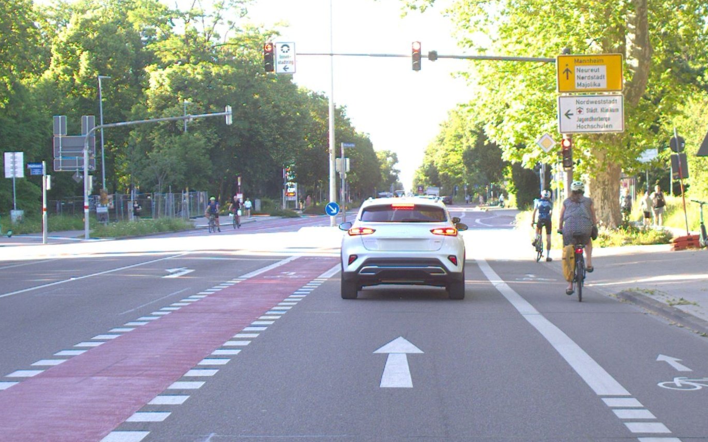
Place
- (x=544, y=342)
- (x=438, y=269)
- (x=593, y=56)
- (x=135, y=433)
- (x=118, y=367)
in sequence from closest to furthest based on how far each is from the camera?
1. (x=135, y=433)
2. (x=118, y=367)
3. (x=544, y=342)
4. (x=438, y=269)
5. (x=593, y=56)

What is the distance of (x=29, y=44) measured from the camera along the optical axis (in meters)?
46.9

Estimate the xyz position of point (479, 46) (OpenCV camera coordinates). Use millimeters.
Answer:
(3622, -5003, 51369)

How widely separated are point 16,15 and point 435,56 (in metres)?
11.5

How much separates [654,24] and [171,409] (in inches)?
1612

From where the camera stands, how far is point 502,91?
52602 mm

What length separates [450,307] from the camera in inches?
932

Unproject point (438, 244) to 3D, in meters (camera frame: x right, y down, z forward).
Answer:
(1.19, 0.32, 25.07)

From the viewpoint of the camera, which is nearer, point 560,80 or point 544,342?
point 544,342

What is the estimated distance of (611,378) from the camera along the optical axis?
14365mm

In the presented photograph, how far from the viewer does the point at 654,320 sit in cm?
2092

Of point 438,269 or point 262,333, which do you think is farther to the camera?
point 438,269

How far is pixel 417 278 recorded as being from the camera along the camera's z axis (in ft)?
83.2

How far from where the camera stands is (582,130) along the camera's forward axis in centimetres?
4916

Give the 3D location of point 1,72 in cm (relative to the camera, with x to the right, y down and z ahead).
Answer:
(-922, -385, 4666)

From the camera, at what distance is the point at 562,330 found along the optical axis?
1912cm

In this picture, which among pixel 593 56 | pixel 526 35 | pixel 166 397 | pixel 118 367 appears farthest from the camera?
pixel 526 35

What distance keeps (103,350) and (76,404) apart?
452cm

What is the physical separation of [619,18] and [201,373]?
37204mm

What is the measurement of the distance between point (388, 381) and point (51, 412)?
302cm

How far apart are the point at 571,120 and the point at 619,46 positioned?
2643 millimetres

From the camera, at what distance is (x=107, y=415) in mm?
12001

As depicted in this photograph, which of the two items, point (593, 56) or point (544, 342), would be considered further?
point (593, 56)
